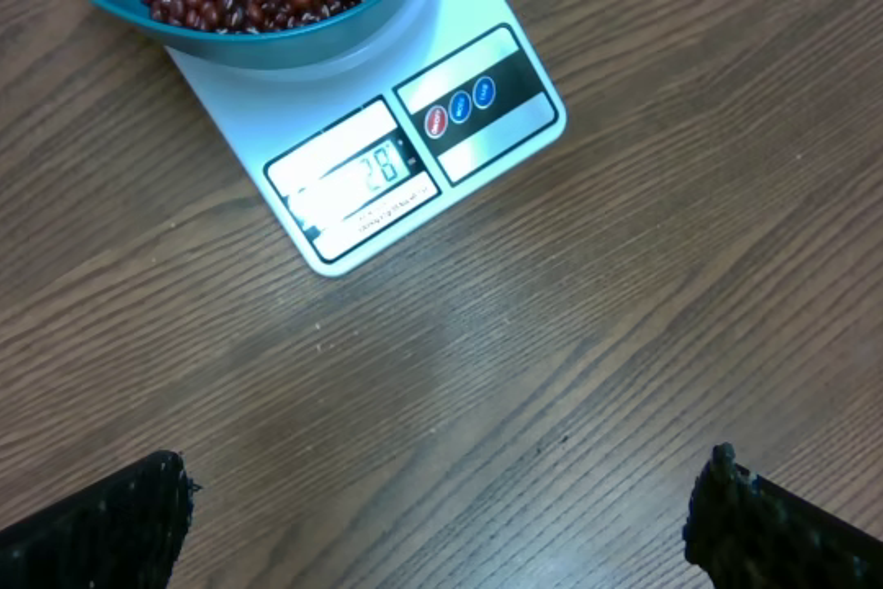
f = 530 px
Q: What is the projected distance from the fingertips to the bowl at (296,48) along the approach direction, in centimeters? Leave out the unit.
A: 16
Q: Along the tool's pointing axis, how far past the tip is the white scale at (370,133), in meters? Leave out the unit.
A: 0.19
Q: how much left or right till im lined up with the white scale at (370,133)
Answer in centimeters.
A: left 4
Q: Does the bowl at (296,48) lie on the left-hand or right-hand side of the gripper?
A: left
